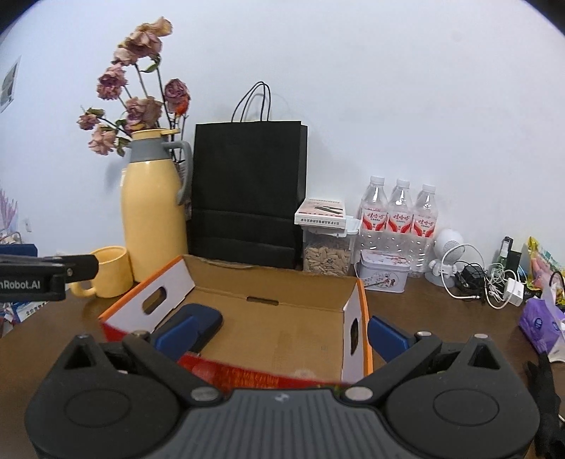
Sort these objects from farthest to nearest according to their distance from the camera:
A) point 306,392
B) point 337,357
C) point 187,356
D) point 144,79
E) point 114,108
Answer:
point 114,108, point 144,79, point 337,357, point 187,356, point 306,392

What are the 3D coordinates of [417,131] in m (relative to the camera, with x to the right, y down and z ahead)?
(0.316, -0.287, 0.510)

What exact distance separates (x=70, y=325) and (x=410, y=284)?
0.710 m

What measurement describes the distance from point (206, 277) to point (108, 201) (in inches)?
24.26

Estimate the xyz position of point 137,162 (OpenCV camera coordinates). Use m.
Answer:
(-0.282, -0.177, 0.431)

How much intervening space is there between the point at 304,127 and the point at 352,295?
0.371 m

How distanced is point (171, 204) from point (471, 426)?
523 millimetres

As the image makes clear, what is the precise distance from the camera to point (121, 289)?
450 millimetres

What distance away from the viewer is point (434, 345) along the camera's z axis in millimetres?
77

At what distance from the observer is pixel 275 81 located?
54.0 centimetres

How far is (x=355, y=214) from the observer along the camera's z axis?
2.026 ft

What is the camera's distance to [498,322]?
0.398 m

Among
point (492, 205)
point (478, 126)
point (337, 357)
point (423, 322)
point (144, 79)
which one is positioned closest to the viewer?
point (337, 357)

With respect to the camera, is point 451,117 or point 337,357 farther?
point 451,117

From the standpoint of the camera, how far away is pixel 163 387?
54mm

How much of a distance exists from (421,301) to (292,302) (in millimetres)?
274

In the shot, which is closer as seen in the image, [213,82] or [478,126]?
[478,126]

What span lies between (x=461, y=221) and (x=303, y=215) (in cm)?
42.0

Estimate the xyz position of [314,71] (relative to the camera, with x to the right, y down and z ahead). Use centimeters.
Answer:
(7.5, -43.4, 51.1)

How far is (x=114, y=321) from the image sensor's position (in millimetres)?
291

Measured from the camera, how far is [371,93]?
1.648ft

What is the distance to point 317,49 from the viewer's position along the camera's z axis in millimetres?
486
